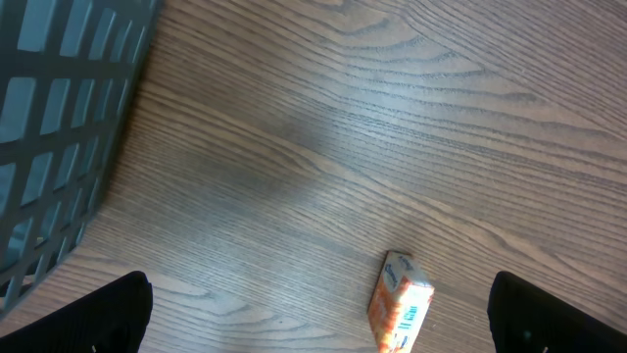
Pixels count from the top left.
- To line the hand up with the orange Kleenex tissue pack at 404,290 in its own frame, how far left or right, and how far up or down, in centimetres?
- The gripper should go 7.2 centimetres right and 12.1 centimetres down.
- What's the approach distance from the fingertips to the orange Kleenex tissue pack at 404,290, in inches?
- 4.6 inches.
